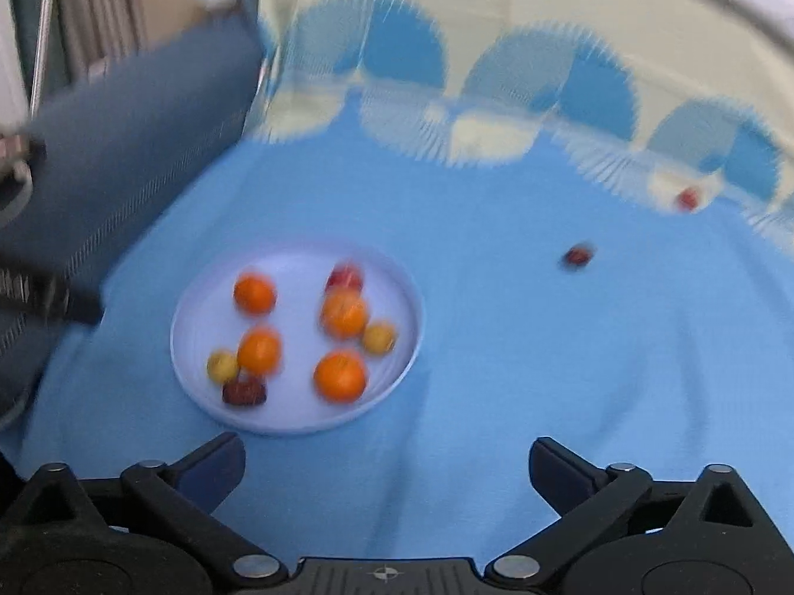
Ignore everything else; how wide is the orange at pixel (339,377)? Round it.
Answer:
approx. 4 cm
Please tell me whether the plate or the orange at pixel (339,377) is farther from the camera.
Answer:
the plate
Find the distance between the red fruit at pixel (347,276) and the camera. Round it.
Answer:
approx. 36 cm
